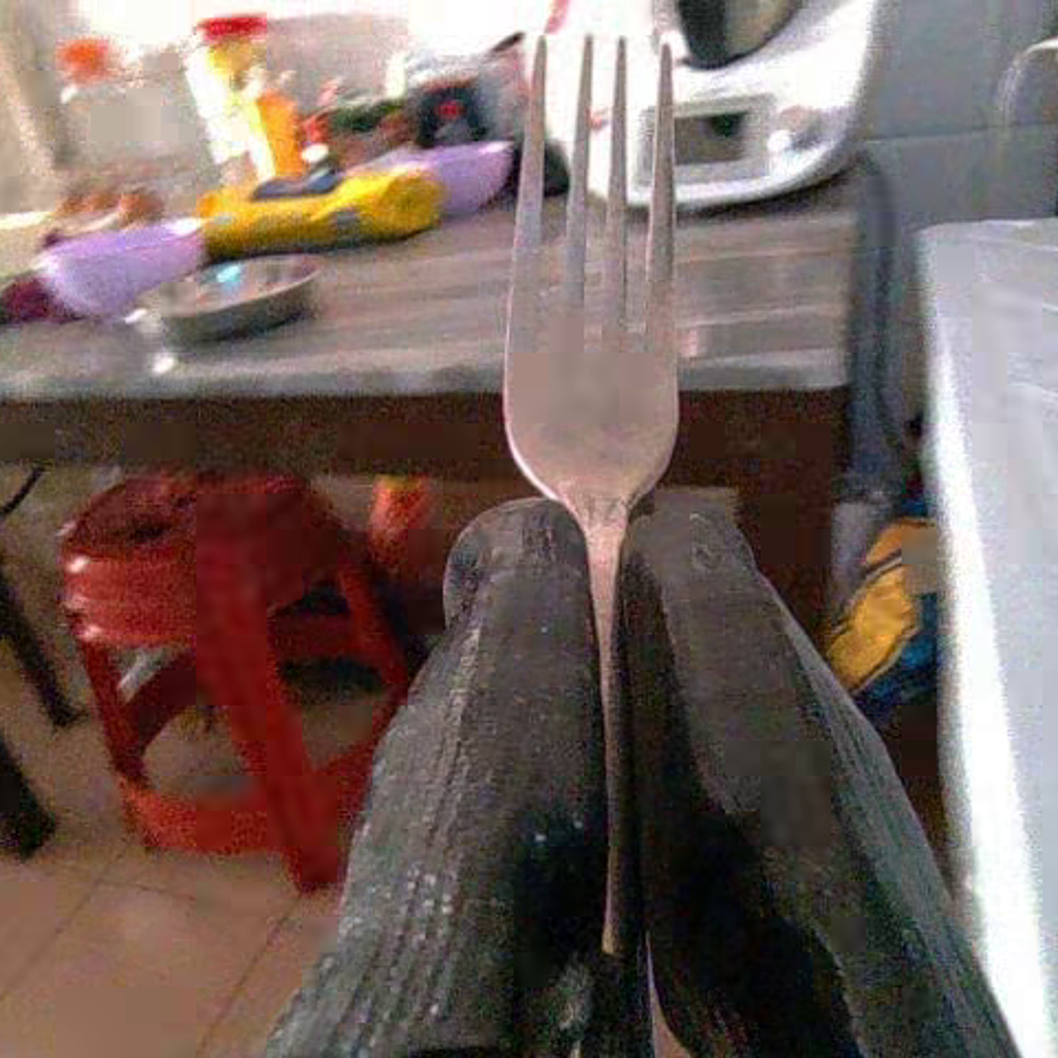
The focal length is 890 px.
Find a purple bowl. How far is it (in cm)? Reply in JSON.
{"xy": [95, 274], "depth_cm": 74.6}
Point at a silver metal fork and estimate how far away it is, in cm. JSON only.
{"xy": [589, 408], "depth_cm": 11.8}
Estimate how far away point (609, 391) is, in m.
0.119
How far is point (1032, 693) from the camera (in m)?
0.230
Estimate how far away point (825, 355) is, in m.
0.480
